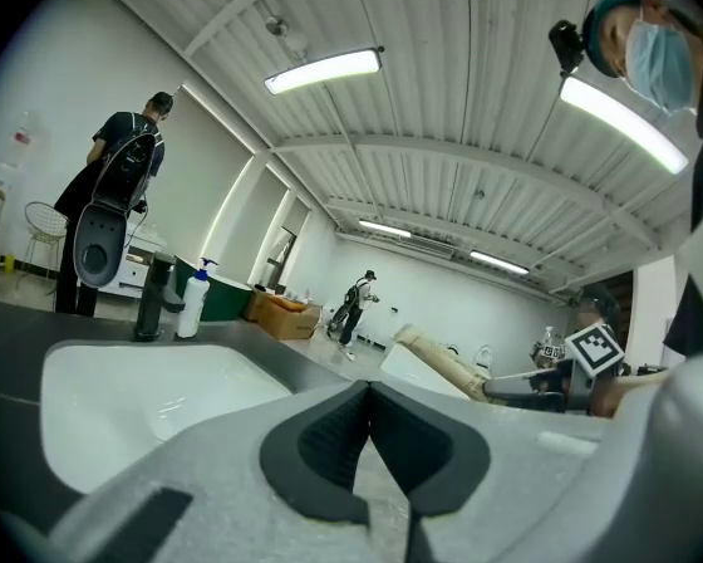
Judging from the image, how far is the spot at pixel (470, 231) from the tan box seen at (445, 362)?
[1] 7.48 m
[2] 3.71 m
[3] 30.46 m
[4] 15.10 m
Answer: [2] 3.71 m
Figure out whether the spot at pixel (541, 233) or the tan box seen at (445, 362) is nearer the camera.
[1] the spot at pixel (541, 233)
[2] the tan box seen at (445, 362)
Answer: [2] the tan box seen at (445, 362)
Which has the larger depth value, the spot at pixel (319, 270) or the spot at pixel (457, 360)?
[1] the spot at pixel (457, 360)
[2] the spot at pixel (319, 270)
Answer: [2] the spot at pixel (319, 270)
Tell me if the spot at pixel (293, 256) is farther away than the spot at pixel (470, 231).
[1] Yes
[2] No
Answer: [1] Yes
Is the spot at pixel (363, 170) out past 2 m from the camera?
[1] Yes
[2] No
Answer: [1] Yes
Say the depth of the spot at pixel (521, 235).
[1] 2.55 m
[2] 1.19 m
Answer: [1] 2.55 m
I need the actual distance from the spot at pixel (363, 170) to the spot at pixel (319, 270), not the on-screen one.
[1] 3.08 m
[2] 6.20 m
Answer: [1] 3.08 m
